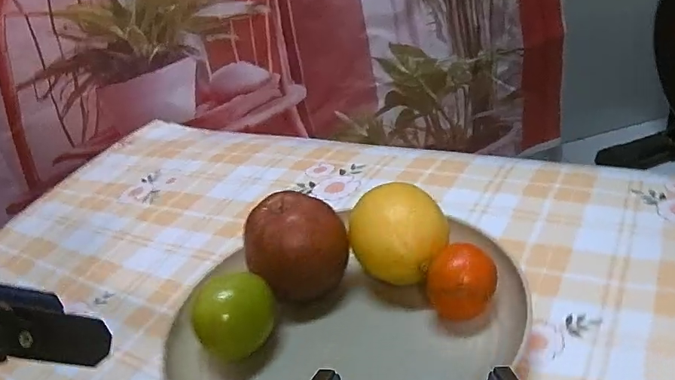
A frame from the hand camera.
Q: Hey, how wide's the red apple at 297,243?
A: 6.7 centimetres
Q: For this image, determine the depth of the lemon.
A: 30.5 centimetres
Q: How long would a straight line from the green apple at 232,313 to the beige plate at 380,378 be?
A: 8.3 centimetres
